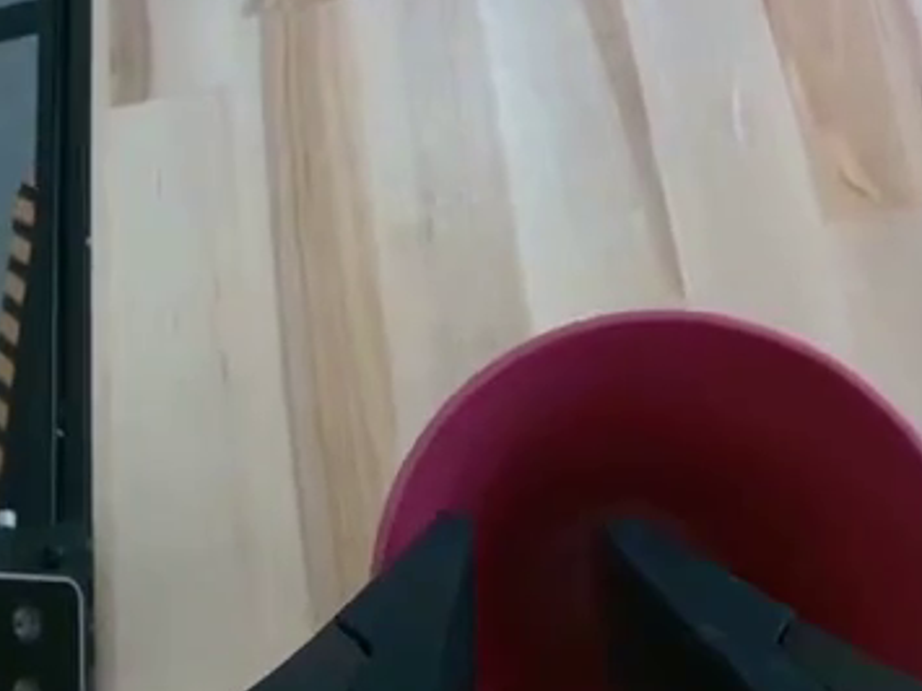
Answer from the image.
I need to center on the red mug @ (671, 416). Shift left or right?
right
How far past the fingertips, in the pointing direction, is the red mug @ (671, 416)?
approx. 32 millimeters
